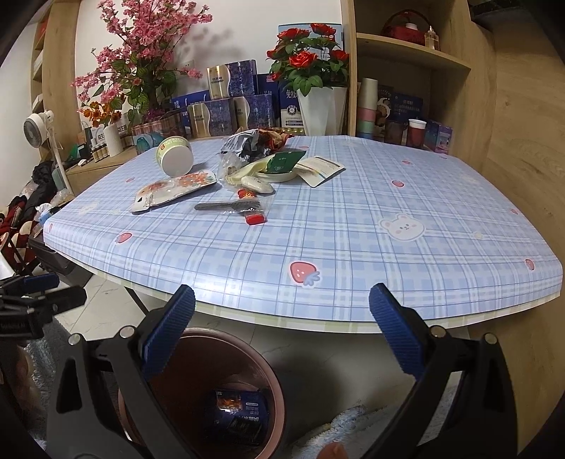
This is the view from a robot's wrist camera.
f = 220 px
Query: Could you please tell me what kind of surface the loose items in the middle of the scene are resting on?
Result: A table with a checked cloth
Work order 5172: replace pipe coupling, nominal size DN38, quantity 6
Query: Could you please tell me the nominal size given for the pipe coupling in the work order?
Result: DN38
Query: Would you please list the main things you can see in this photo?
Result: I can see a table with a checked cover, some packets and a tub, pink and red flowers, blue boxes, wooden shelves, a brown bin and black gripper fingers.
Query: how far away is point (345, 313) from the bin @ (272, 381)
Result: Approximately 16.4 centimetres
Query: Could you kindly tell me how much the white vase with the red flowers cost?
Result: I'm afraid the photo can't tell me what the vase cost.
